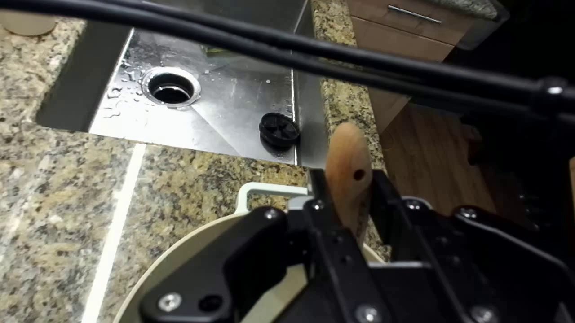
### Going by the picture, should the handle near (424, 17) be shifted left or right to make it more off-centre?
right

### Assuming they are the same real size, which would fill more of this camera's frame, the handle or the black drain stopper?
the black drain stopper

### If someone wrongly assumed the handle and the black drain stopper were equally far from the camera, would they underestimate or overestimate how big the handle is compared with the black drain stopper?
underestimate

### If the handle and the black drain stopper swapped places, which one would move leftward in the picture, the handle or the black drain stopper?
the handle

